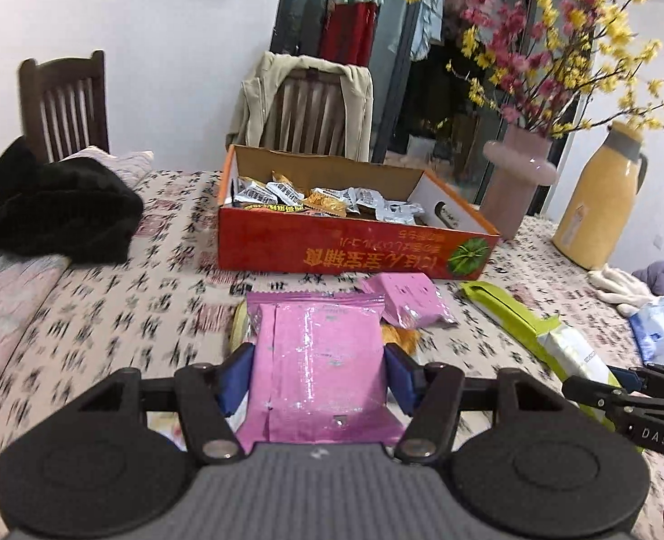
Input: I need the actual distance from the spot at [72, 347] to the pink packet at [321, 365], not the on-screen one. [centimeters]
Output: Around 20.8 centimeters.
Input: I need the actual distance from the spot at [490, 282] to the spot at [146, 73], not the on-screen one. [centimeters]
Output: Around 169.7 centimeters.
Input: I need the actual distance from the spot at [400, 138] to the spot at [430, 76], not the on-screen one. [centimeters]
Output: Around 78.3 centimeters.
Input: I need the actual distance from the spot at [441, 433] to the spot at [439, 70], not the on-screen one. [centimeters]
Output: Around 387.2 centimeters.
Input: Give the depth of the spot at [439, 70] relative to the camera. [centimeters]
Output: Around 306.1 centimeters.
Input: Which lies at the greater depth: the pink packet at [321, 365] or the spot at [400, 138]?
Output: It would be the spot at [400, 138].
